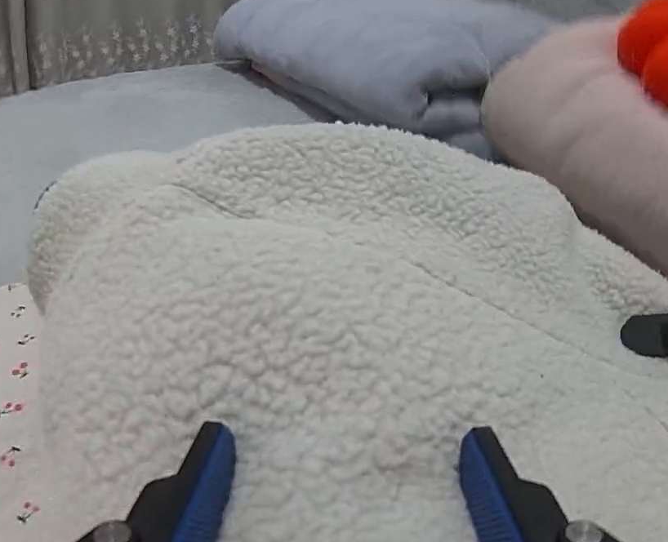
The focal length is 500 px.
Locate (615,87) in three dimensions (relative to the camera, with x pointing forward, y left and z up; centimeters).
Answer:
(52.7, -34.4, 23.8)

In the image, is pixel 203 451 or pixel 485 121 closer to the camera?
pixel 203 451

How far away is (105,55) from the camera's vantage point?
5.716 feet

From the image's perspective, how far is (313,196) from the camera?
17.9 centimetres

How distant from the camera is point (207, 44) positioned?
1.91 metres

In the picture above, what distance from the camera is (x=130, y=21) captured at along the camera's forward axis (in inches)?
67.65

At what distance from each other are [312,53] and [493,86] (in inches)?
13.42

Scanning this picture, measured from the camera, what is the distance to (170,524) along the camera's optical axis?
0.258 feet

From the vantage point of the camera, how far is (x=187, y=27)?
6.037 feet

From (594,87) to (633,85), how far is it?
0.05 m

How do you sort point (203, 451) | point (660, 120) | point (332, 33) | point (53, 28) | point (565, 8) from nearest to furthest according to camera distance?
point (203, 451), point (660, 120), point (332, 33), point (565, 8), point (53, 28)

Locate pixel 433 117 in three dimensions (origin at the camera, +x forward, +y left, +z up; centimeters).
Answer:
(63.3, -12.8, 20.3)

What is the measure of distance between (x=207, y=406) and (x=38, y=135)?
0.81 meters

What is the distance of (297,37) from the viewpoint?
0.84 m

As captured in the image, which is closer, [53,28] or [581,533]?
[581,533]

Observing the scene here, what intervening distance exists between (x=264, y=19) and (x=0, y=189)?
0.62 meters

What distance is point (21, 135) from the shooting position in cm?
72.2
